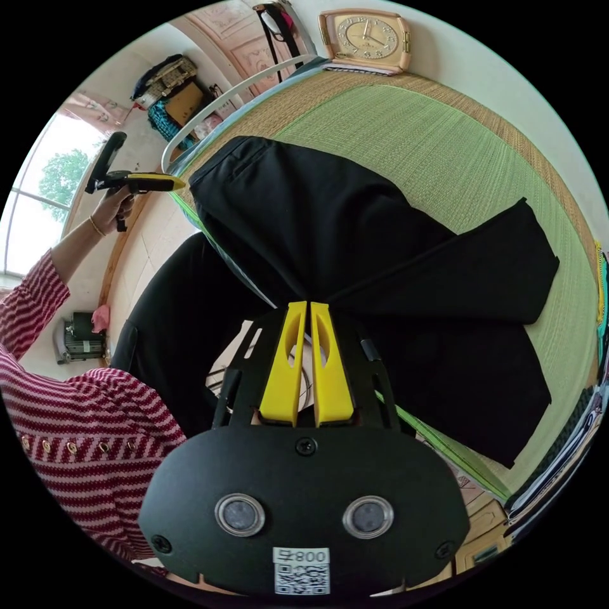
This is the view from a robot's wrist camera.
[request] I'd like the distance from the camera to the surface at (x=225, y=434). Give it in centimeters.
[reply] 4.5 centimeters or so.
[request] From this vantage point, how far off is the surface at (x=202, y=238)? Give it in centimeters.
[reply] Looks like 32.9 centimeters.
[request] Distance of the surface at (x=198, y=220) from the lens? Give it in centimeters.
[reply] Approximately 26.1 centimeters.
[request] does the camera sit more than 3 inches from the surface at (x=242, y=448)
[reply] no
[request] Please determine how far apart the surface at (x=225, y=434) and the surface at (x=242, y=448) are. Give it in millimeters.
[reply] About 7 millimeters, straight-line.
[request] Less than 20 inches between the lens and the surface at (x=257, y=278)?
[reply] yes
